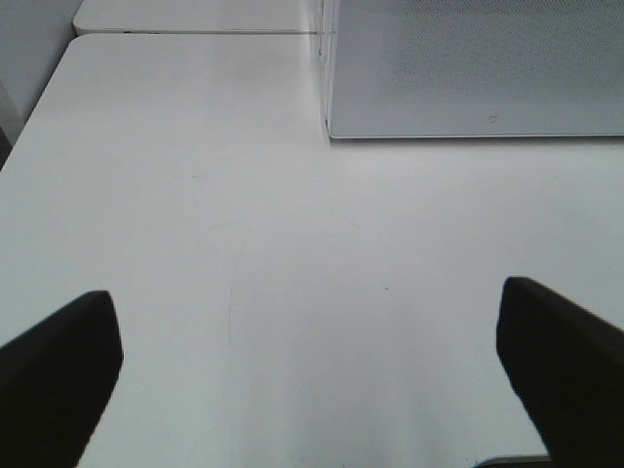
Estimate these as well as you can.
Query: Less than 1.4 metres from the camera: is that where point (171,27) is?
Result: Yes.
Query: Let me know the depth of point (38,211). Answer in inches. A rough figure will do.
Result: Approximately 19 inches.
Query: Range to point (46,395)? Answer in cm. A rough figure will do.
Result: Approximately 9 centimetres.
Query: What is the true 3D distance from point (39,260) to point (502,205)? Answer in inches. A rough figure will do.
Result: Approximately 17 inches.
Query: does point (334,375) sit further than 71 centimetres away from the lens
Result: No.
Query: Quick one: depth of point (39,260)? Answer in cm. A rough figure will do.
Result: Approximately 43 centimetres.
